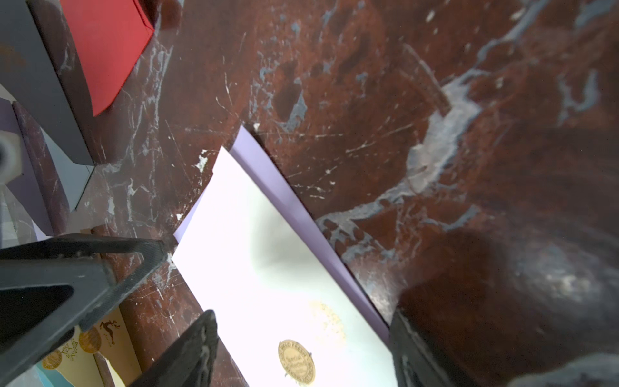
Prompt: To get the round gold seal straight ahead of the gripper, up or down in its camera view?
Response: down

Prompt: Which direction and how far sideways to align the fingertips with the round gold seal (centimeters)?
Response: left: 0.4

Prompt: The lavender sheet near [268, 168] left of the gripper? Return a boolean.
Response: true

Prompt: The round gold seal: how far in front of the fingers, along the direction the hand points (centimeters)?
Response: 0.9

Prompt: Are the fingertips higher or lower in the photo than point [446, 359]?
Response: higher

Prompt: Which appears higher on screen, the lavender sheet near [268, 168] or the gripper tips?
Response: the lavender sheet near [268, 168]

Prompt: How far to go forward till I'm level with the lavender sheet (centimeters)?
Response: 4.8

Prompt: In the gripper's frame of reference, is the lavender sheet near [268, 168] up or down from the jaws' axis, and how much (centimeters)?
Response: up: 4.8

